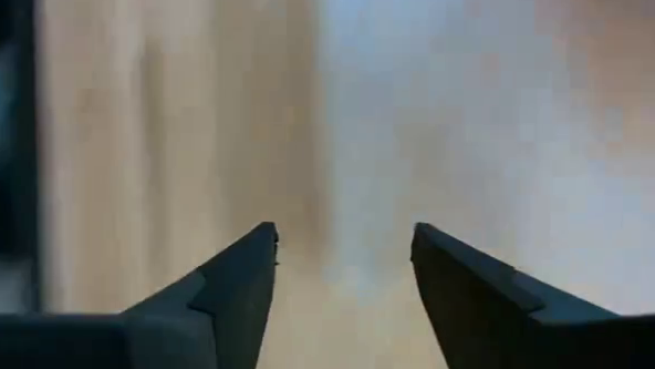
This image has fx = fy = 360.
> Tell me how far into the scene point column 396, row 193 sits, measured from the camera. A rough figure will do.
23 cm
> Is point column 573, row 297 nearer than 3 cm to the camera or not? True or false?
false
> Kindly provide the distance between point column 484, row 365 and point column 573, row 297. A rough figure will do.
2 cm
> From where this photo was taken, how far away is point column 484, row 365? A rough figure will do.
7 cm
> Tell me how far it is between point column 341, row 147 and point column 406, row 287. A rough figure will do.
10 cm
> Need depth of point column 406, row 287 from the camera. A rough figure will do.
23 cm
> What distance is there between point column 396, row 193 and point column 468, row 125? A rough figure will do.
7 cm
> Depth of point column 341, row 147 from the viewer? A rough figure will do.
23 cm
